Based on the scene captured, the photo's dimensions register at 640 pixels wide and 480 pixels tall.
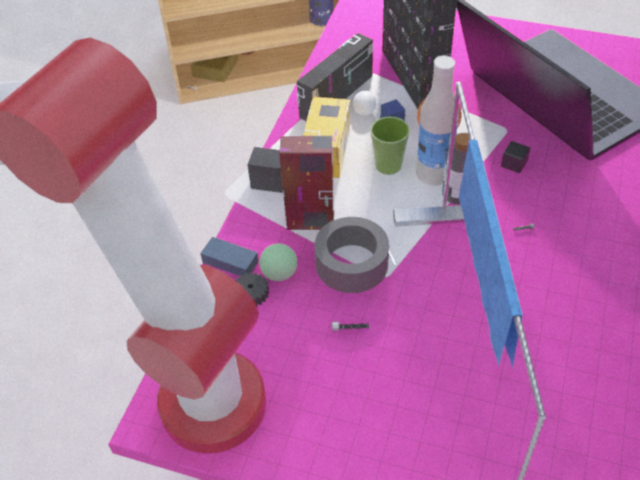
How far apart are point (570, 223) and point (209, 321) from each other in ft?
2.15

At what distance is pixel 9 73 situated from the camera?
2.63 m

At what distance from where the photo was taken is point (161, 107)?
2493mm

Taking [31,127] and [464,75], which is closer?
[31,127]

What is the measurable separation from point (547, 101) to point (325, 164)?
1.399 ft

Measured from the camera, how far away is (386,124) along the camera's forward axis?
1391 mm

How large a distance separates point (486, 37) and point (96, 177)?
0.86m

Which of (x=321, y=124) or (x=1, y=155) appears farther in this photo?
(x=321, y=124)

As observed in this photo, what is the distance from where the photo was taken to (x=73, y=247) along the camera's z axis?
7.036 feet

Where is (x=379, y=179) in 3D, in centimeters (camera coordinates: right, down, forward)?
(10.0, -10.2, 140.4)

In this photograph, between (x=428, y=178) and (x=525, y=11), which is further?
(x=525, y=11)

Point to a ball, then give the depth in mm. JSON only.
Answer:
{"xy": [364, 103], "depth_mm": 1479}

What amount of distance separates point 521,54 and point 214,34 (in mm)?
1316

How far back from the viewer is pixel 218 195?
7.373 ft

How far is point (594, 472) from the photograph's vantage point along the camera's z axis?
105.4cm

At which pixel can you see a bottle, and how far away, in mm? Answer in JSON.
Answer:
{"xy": [436, 124], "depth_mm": 1288}

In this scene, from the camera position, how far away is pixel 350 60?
1.49m

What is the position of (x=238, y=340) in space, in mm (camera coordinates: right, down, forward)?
(-97, 119, 986)

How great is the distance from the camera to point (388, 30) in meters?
1.56
